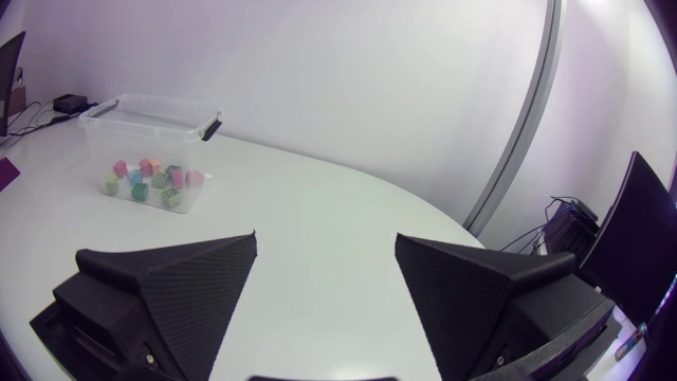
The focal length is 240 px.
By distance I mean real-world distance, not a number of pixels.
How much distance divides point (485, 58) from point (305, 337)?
2.985 feet

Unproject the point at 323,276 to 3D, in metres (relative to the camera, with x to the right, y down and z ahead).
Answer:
(-0.010, 0.166, 0.383)

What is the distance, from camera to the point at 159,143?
0.31 metres

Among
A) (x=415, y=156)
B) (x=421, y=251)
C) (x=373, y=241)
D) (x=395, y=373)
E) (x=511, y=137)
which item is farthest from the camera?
(x=415, y=156)

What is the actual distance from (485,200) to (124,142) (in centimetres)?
89.7

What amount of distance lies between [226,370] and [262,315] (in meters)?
0.10

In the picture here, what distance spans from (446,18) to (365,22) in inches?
10.68

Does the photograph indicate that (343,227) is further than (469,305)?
Yes

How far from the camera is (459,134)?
2.487 ft

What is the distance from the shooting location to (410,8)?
0.57 meters

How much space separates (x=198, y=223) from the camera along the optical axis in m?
0.40

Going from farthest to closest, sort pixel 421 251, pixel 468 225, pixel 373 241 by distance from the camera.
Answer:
pixel 468 225
pixel 373 241
pixel 421 251

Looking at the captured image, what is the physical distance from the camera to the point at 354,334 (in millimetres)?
294

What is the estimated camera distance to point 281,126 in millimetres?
763

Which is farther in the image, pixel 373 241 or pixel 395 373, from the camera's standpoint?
pixel 373 241

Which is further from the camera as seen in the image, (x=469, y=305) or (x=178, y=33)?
(x=178, y=33)

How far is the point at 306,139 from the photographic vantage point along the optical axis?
0.78 m

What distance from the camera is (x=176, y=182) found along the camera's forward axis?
14.21 inches

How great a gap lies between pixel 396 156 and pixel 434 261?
765mm

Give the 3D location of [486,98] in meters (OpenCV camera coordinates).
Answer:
(0.555, -0.281, 0.687)

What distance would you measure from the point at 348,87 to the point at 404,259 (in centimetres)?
68.1

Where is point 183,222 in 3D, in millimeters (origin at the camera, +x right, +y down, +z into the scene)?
(-270, 83, 384)

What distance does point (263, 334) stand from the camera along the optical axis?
260mm
